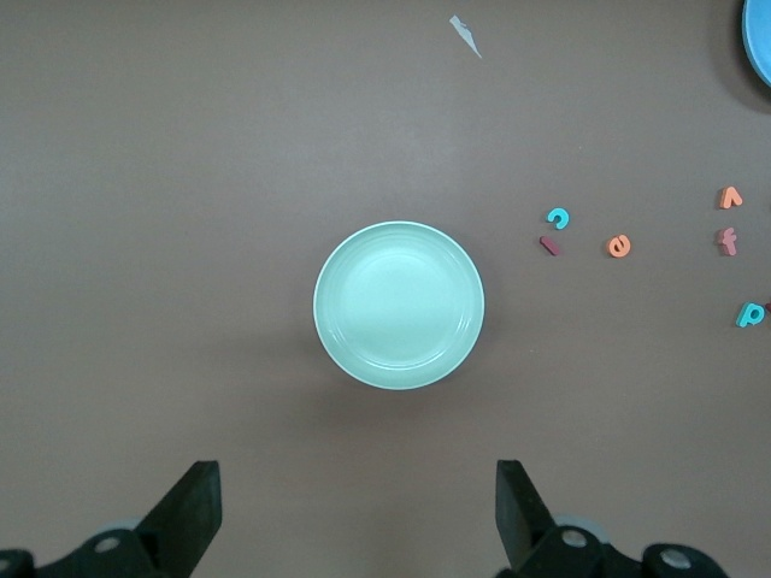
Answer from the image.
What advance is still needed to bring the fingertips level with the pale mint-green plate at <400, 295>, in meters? 0.397 m
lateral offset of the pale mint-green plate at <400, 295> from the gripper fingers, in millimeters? Right: 23 mm
